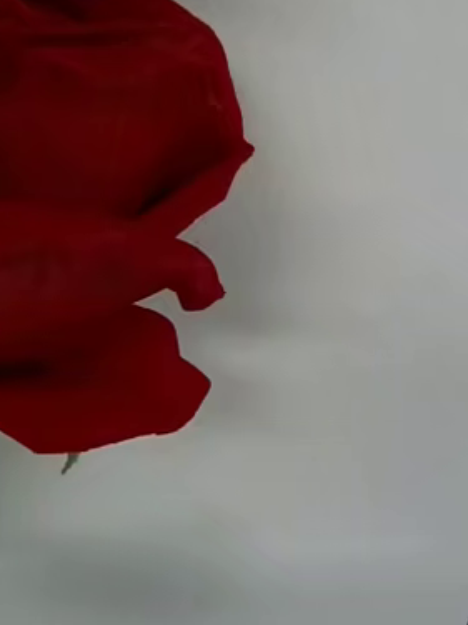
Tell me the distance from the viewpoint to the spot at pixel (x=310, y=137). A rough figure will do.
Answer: Approximately 133 millimeters
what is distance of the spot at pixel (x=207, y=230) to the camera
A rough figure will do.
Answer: Approximately 137 millimeters
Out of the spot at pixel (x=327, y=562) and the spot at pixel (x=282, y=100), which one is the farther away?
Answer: The spot at pixel (x=327, y=562)
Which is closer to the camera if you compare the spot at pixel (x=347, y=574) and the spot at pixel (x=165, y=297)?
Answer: The spot at pixel (x=165, y=297)
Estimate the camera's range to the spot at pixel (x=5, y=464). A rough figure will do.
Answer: Approximately 150 millimeters
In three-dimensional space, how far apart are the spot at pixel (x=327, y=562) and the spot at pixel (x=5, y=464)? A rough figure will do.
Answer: Approximately 83 millimeters
